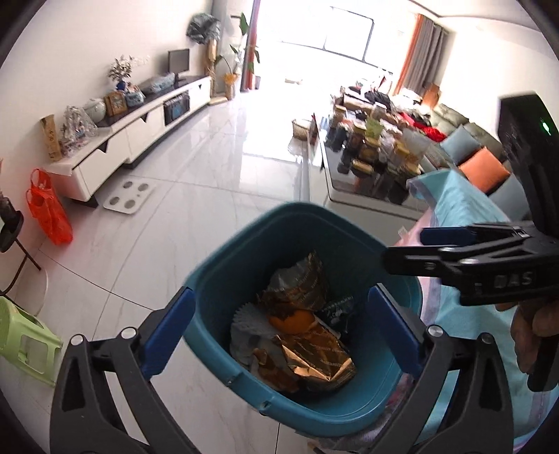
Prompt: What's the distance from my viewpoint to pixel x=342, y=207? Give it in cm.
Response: 81.8cm.

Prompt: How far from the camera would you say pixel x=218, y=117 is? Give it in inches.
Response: 80.4in.

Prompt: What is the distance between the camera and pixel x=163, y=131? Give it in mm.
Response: 1498mm.

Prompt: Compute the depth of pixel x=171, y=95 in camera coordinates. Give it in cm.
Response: 140.6cm.

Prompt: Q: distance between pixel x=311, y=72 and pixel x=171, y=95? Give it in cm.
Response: 354.9cm.

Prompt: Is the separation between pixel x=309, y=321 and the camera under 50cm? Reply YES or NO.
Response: YES.

